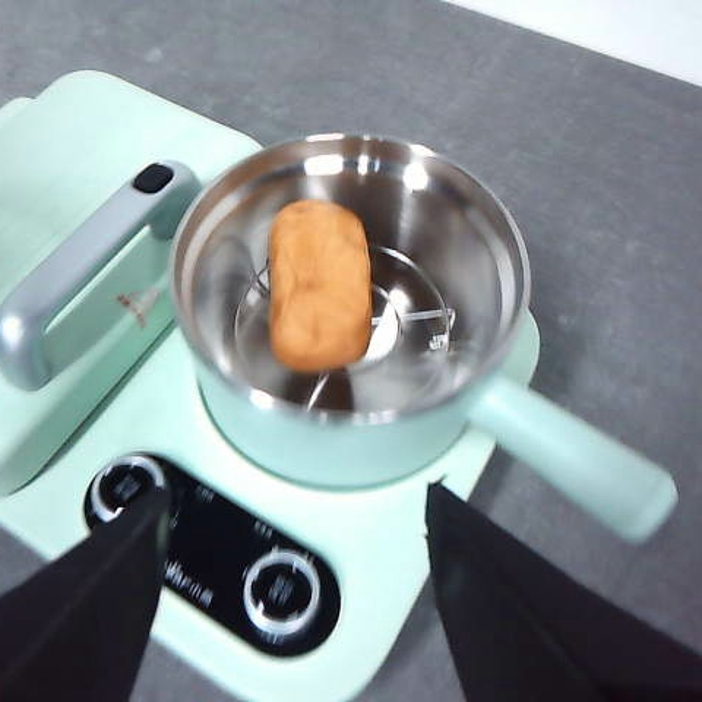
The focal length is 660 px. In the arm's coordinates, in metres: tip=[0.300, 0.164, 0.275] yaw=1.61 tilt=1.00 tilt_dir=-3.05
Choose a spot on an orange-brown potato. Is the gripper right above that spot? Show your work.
Orange-brown potato: at (321, 266)
Spot straight below the gripper: (326, 688)
Gap right in the image: about 0.003 m
Gap up in the image: about 0.153 m
Image right, in the arm's axes = (cos(yaw), sin(yaw)) = (cos(1.61), sin(1.61)) = (-0.039, 0.999)
Image up, in the arm's axes = (-sin(yaw), cos(yaw)) = (-0.999, -0.039)
Move = gap right * image right + gap up * image up = 0.003 * (-0.039, 0.999) + 0.153 * (-0.999, -0.039) = (-0.153, -0.003) m
Goal = tip + move = (0.300, 0.164) + (-0.153, -0.003) = (0.147, 0.161) m
Distance to move = sqrt((-0.153)^2 + (-0.003)^2) = 0.153 m
Lined up (within 0.02 m)? 0.153 >= 0.02, so no
